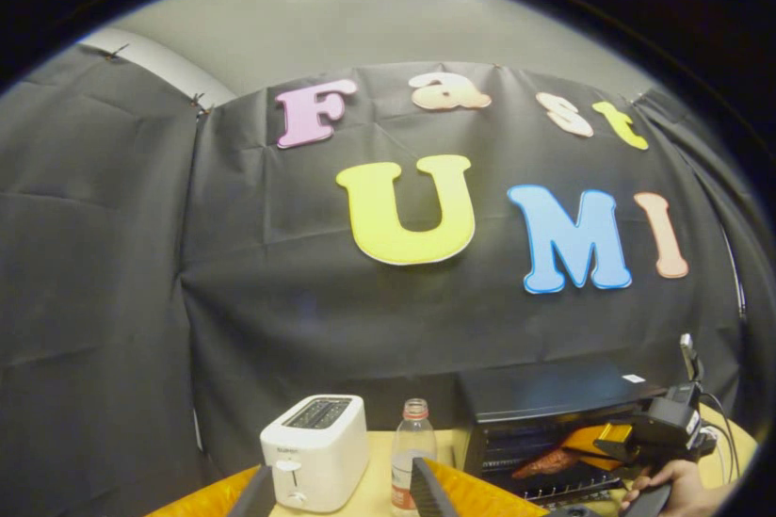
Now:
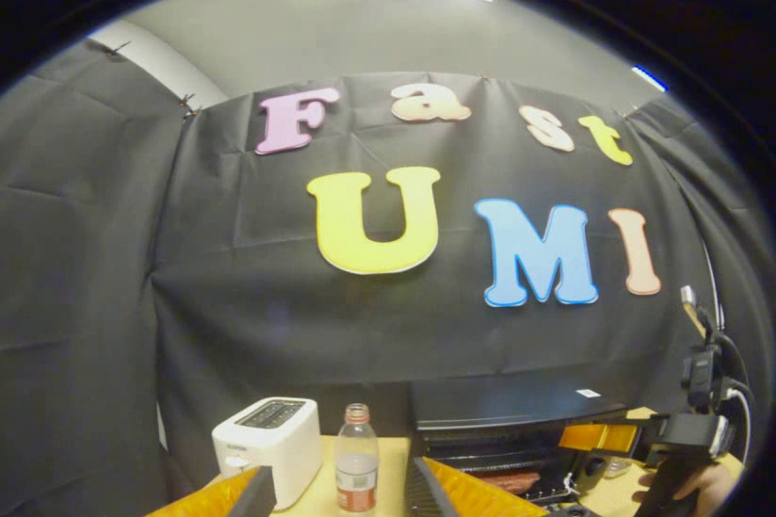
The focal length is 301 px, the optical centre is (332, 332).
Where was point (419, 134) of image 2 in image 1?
[443, 122]
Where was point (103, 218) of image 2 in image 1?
[125, 220]
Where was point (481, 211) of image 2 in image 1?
[514, 197]
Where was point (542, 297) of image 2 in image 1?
[579, 282]
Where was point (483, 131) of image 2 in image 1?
[505, 118]
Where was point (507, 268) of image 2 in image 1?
[544, 254]
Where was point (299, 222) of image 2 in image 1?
[331, 215]
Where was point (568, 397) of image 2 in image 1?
[611, 384]
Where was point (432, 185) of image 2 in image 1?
[464, 172]
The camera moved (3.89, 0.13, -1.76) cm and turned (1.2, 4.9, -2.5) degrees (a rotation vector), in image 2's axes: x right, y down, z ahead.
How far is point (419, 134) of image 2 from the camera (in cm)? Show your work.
Same point in image 1: (443, 122)
Lens distortion: too large to triangulate
Depth ≈ 70.9 cm
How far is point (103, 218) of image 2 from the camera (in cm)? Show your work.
Same point in image 1: (125, 220)
Lens distortion: too large to triangulate
Depth ≈ 57.1 cm
